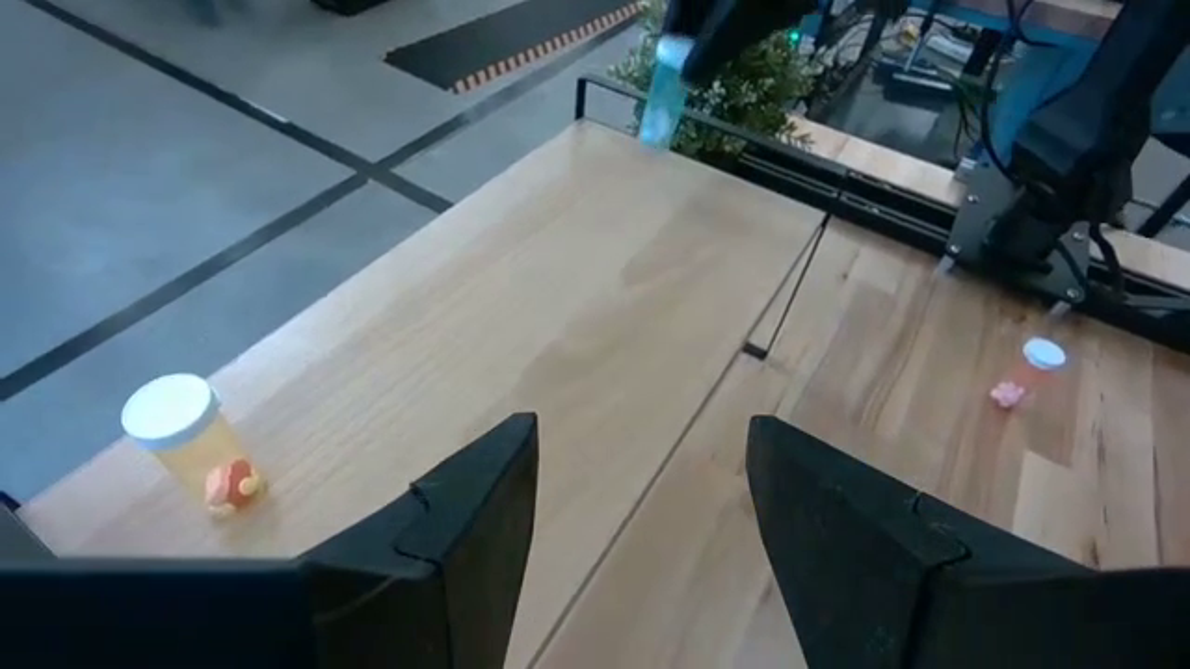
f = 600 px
Question: To increase the gap between the small medicine bottle near (171, 417) and the pink bottle near (1044, 355) by moving only the small medicine bottle near (171, 417), do I sweep it right or left in the image?
Answer: left

Question: If my eyes are on the small medicine bottle near (171, 417) and I'm where the camera is, should I glance left or right to spot the pink bottle near (1044, 355)?
Answer: right

